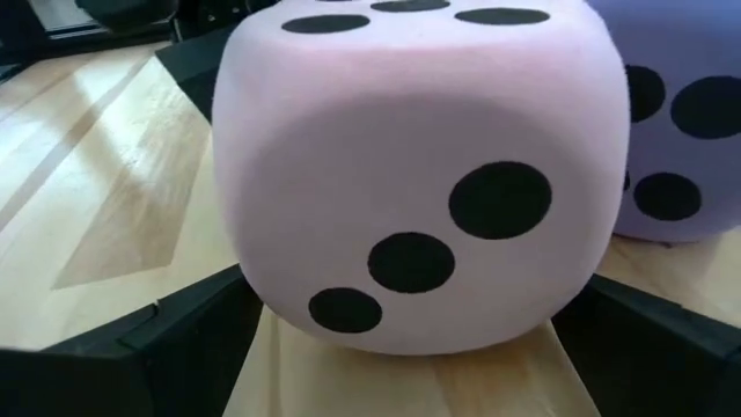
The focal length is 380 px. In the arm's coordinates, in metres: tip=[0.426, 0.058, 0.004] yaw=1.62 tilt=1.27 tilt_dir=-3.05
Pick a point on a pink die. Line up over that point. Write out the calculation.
Pink die: at (418, 174)
Going straight down, the gripper lands at: (407, 273)
Gap right in the picture ≈ 0.004 m
Gap up in the picture ≈ -0.023 m (measured parallel to the ground, though from here the point appears above the landing spot)
Picture right, in the arm's axes = (cos(yaw), sin(yaw)) = (cos(1.62), sin(1.62)) = (-0.049, 0.999)
Picture up, in the arm's axes = (-sin(yaw), cos(yaw)) = (-0.999, -0.049)
Move = gap right * picture right + gap up * picture up = 0.004 * (-0.049, 0.999) + (-0.023) * (-0.999, -0.049) = (0.023, 0.005) m
New position = tip + move = (0.426, 0.058) + (0.023, 0.005) = (0.449, 0.063) m
Length of the move = sqrt(0.023^2 + 0.005^2) = 0.024 m
Lined up before moving (within 0.02 m)? 0.024 >= 0.02, so no
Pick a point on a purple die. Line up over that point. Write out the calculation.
Purple die: at (679, 127)
Going straight down, the gripper lands at: (407, 273)
Gap right in the picture ≈ 0.076 m
Gap up in the picture ≈ 0.016 m
Picture right, in the arm's axes = (cos(yaw), sin(yaw)) = (cos(1.62), sin(1.62)) = (-0.049, 0.999)
Picture up, in the arm's axes = (-sin(yaw), cos(yaw)) = (-0.999, -0.049)
Move = gap right * picture right + gap up * picture up = 0.076 * (-0.049, 0.999) + 0.016 * (-0.999, -0.049) = (-0.020, 0.075) m
New position = tip + move = (0.426, 0.058) + (-0.020, 0.075) = (0.406, 0.133) m
Length of the move = sqrt((-0.020)^2 + 0.075^2) = 0.078 m
Lined up before moving (within 0.02 m)? 0.078 >= 0.02, so no
